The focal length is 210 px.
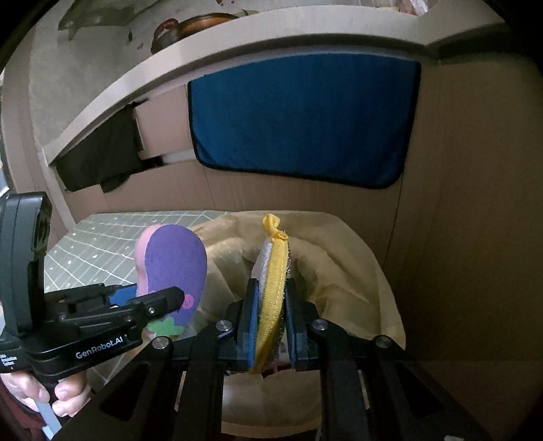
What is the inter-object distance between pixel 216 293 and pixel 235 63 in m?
0.363

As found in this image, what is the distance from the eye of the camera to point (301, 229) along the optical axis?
260mm

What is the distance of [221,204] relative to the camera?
417mm

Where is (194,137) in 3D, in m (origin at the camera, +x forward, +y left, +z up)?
(0.333, 0.137, 0.167)

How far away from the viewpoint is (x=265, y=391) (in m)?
0.123

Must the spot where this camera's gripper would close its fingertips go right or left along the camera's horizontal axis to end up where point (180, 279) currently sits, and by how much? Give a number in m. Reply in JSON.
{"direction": "left", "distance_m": 0.081}

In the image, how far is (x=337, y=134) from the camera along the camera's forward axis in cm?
27.8

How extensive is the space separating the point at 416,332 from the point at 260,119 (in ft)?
1.523

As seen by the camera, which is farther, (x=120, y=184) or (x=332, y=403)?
(x=120, y=184)

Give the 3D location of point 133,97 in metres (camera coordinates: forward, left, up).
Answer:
(0.315, 0.299, 0.290)

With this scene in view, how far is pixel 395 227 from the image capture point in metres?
0.339

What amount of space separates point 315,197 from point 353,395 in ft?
1.100

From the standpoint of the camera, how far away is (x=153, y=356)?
0.191 feet

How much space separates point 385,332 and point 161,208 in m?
0.518

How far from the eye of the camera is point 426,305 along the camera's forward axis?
0.265 metres

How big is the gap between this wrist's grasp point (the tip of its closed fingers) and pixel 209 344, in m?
0.066

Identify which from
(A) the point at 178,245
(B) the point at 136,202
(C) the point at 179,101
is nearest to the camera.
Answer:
(A) the point at 178,245

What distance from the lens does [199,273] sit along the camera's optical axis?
0.187 metres

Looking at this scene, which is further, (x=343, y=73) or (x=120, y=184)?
(x=120, y=184)

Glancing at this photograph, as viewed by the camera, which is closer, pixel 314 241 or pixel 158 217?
pixel 314 241

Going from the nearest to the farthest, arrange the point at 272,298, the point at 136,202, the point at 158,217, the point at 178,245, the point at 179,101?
the point at 272,298 → the point at 178,245 → the point at 179,101 → the point at 158,217 → the point at 136,202

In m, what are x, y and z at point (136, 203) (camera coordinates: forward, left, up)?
(0.491, 0.372, 0.074)

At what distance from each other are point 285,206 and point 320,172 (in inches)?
3.71

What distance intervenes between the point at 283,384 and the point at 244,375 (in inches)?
1.28

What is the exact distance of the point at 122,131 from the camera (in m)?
0.356

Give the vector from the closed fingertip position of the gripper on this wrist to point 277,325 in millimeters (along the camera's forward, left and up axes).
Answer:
(-35, -2, -10)

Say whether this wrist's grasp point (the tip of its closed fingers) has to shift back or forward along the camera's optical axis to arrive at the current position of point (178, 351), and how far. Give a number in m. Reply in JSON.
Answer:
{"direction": "back", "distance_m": 0.063}
